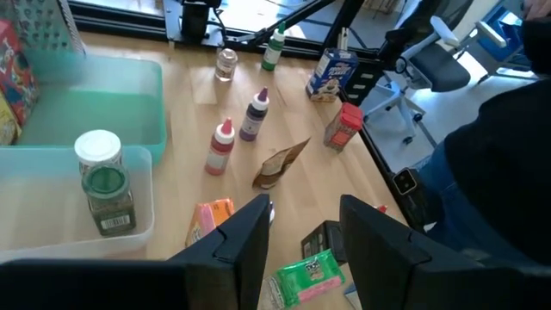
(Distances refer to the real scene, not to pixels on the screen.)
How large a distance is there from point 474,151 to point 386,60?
0.413 metres

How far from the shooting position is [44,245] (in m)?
0.329

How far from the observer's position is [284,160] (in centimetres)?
44.3

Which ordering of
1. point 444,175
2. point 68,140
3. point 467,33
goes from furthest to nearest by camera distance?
point 467,33 > point 444,175 > point 68,140

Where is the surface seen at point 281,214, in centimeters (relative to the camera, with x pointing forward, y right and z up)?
(46.7, 0.5, -9.5)

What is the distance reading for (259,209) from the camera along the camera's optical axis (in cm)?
8.9

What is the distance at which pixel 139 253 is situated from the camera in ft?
1.181

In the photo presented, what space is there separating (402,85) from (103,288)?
262.2cm

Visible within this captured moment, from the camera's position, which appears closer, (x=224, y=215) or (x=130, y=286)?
(x=130, y=286)

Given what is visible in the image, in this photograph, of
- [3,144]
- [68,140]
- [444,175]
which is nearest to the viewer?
[3,144]

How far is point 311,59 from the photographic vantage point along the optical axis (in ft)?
2.594

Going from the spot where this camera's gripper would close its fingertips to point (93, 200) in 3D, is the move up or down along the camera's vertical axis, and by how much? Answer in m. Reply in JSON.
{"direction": "down", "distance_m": 0.024}

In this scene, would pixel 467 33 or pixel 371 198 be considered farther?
pixel 467 33

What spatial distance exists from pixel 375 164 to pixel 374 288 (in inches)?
22.85

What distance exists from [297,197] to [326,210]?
0.192ft

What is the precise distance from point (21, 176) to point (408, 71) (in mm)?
2077

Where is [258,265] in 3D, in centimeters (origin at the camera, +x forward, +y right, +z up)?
(8.2, -0.6, -3.2)

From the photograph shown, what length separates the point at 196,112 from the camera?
535 millimetres

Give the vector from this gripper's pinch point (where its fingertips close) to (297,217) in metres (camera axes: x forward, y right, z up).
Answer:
(0.364, 0.023, -0.082)

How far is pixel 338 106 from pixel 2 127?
0.624 m

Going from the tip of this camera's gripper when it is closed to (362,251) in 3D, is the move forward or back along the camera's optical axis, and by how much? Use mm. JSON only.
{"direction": "back", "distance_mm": 28}

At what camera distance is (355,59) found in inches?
24.23

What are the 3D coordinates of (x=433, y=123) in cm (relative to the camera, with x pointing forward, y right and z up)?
(247.8, 139.1, 30.6)

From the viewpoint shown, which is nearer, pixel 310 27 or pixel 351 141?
pixel 351 141

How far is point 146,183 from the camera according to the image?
415 millimetres

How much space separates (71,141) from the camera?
41.7 cm

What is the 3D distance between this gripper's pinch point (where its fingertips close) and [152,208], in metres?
0.322
